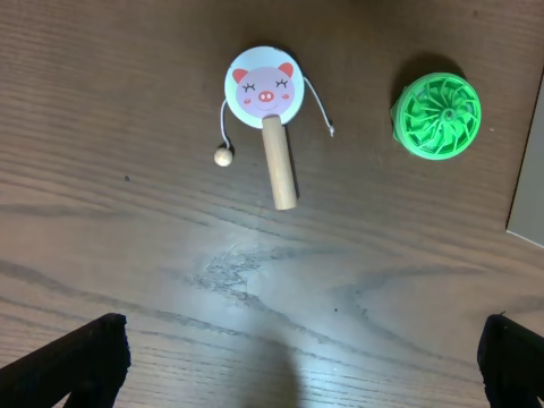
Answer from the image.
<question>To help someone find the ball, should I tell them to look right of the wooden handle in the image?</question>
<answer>Yes</answer>
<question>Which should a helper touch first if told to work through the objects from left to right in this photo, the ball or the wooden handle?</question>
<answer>The wooden handle</answer>
